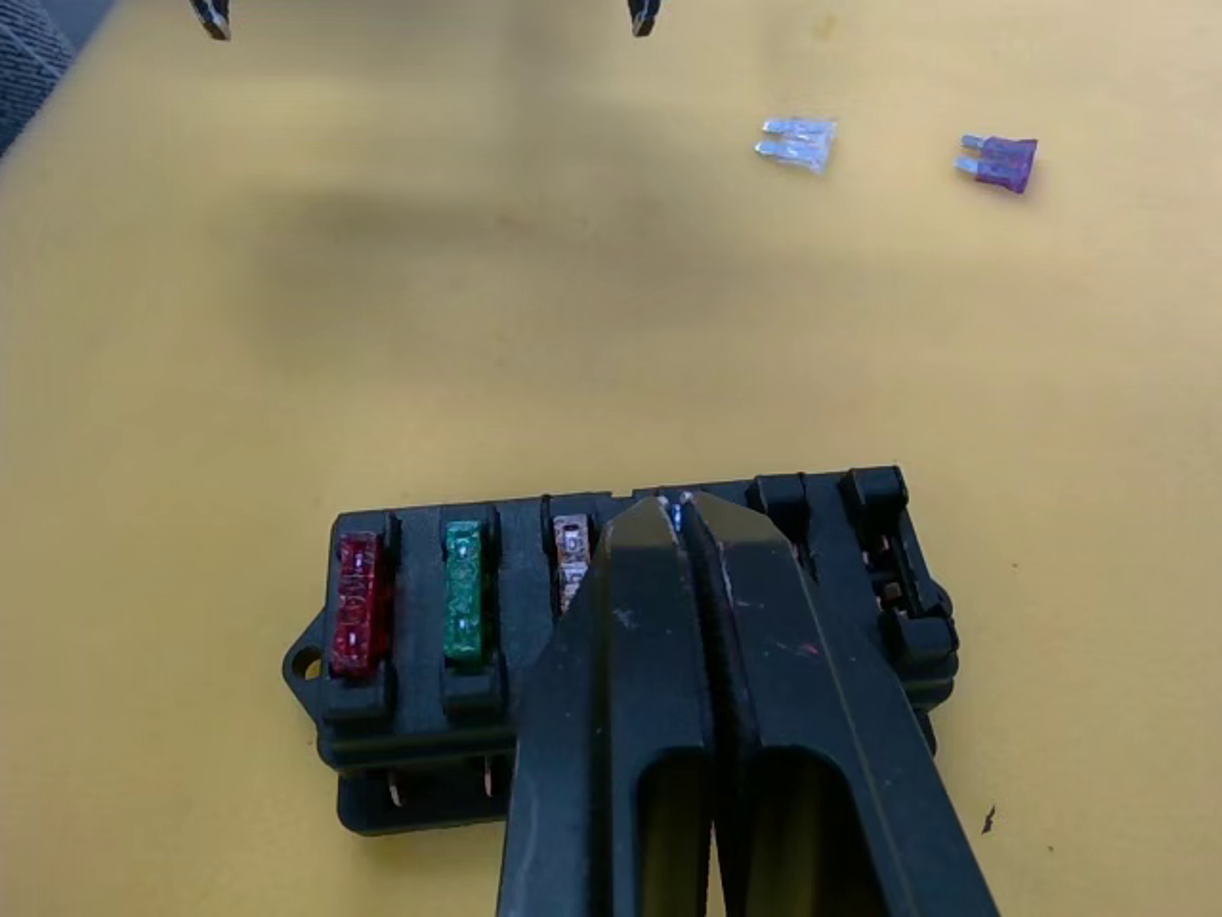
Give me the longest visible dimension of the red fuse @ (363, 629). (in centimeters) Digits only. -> 2.1
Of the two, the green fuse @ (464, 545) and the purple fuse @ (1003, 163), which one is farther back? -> purple fuse
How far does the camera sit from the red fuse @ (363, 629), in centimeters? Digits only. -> 10.5
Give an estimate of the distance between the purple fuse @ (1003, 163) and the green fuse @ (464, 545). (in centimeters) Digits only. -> 16.8
